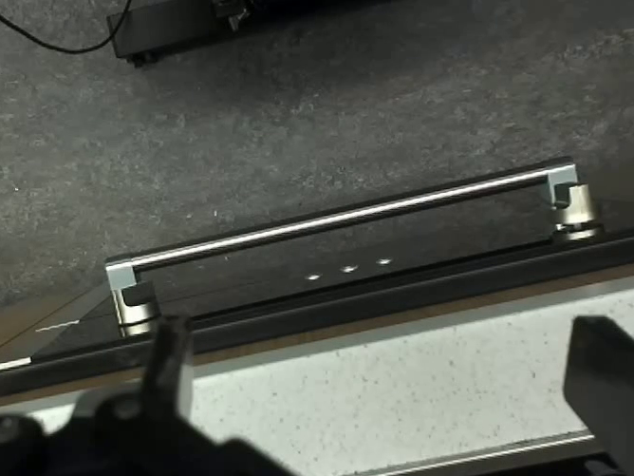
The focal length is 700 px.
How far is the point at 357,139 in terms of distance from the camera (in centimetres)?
124.4

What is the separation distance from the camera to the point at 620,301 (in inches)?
14.39

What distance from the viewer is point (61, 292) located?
1259mm

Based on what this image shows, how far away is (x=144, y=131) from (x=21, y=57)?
0.26 meters

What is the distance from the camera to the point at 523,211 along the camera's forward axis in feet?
2.24

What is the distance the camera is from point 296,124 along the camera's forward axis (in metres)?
1.24

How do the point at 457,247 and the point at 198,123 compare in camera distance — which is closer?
the point at 457,247

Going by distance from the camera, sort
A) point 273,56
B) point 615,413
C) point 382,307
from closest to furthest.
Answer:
point 615,413 → point 382,307 → point 273,56

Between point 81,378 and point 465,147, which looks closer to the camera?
point 81,378

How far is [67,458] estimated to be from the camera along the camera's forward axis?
0.351 feet

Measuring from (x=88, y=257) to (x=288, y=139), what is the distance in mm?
427

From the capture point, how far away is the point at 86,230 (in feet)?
4.10

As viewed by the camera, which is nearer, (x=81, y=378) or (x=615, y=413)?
(x=615, y=413)

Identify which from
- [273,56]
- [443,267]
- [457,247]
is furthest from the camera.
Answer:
[273,56]

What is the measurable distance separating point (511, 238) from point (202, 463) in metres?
0.53

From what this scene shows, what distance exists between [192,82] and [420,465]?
984mm

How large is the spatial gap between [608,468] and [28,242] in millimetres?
1121

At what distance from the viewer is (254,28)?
122.1cm

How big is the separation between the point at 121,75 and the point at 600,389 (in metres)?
1.19

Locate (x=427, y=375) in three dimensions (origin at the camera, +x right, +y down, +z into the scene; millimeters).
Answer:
(56, 71, 366)

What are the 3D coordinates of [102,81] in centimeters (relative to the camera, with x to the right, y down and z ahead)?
(-38.5, -28.3, 122.4)

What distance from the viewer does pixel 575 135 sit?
4.133 feet

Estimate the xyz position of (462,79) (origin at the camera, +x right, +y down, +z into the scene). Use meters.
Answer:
(0.248, -0.274, 1.242)
